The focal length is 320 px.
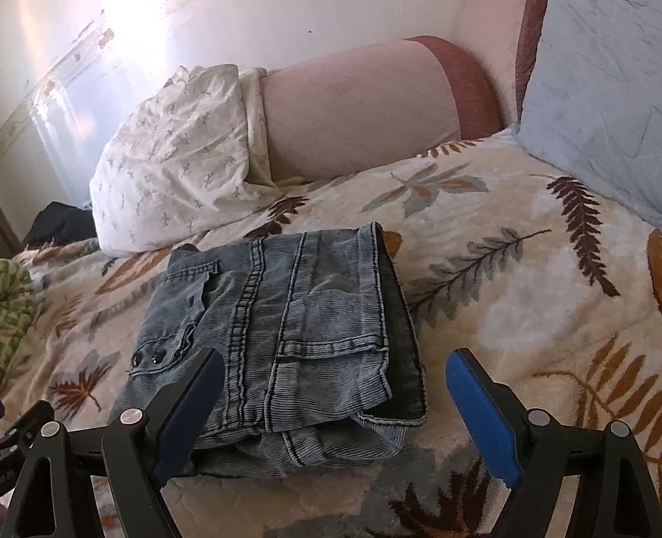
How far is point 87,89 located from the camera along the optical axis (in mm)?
631

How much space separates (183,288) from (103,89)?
2.794 ft

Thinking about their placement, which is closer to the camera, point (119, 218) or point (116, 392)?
point (116, 392)

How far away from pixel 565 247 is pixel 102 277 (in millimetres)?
706

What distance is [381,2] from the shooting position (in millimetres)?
571

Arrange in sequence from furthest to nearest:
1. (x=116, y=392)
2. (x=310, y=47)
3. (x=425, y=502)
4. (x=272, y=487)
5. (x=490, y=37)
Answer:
(x=310, y=47) → (x=490, y=37) → (x=116, y=392) → (x=272, y=487) → (x=425, y=502)

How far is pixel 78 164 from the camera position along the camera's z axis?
77.1cm

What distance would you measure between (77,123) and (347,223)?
96.7 centimetres

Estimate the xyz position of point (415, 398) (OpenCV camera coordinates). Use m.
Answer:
(0.046, 0.071, 0.160)

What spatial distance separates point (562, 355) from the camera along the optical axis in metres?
0.17

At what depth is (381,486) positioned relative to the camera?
0.483ft

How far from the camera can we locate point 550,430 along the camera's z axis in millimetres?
61

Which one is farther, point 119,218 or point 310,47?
point 310,47

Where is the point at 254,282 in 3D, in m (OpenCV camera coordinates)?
(-0.060, 0.010, 0.244)

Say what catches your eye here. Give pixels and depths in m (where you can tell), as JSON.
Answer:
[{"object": "pants", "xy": [282, 333], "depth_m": 0.198}, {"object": "pale blue quilted cushion", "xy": [645, 85]}]

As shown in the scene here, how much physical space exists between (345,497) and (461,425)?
80mm

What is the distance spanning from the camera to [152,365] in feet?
0.65

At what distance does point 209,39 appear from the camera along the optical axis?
2.006ft
